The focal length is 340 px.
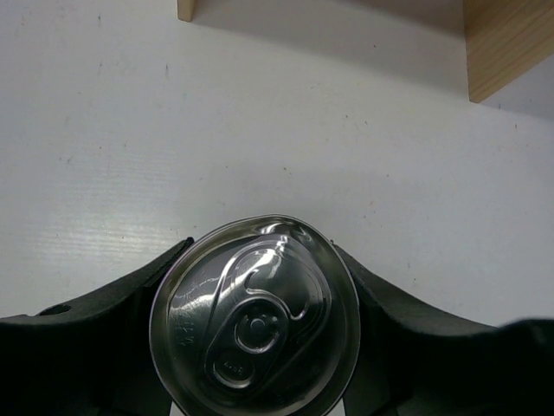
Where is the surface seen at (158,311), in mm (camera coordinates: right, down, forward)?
(-31, 27, 90)

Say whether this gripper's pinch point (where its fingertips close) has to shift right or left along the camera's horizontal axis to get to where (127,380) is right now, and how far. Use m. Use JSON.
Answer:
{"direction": "left", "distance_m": 0.028}

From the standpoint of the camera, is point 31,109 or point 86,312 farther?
point 31,109

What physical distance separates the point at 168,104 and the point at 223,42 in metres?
0.102

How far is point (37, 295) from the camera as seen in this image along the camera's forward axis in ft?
0.908

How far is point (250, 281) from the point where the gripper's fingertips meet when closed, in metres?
0.058

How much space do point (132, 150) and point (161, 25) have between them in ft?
0.489

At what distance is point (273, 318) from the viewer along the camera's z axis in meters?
0.087

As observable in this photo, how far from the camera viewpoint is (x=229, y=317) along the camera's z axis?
8.7 cm

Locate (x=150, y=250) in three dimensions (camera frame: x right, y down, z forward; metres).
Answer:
(-0.114, 0.037, 0.307)

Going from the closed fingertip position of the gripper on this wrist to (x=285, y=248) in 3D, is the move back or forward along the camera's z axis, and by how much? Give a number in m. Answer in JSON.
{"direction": "back", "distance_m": 0.055}

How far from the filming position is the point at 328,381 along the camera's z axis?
0.279 ft

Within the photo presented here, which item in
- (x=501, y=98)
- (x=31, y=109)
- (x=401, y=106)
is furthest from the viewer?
(x=501, y=98)

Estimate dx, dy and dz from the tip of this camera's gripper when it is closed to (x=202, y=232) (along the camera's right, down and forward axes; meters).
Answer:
(-0.064, 0.004, 0.173)

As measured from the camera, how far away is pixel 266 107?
0.372 m

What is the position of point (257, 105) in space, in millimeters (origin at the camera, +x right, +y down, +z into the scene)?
(-20, -115, 370)

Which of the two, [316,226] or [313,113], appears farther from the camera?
[313,113]

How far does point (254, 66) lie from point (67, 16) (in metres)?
0.196

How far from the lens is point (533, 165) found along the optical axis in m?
0.453

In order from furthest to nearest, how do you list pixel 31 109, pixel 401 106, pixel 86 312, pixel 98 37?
1. pixel 401 106
2. pixel 98 37
3. pixel 31 109
4. pixel 86 312

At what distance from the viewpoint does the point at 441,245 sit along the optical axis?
0.386m

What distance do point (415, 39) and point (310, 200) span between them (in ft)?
0.939

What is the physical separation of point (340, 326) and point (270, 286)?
0.022 metres

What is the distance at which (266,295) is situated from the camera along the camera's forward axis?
0.089 metres

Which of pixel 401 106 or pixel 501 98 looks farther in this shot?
pixel 501 98

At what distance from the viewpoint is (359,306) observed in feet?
0.289

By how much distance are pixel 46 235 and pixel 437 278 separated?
1.283ft
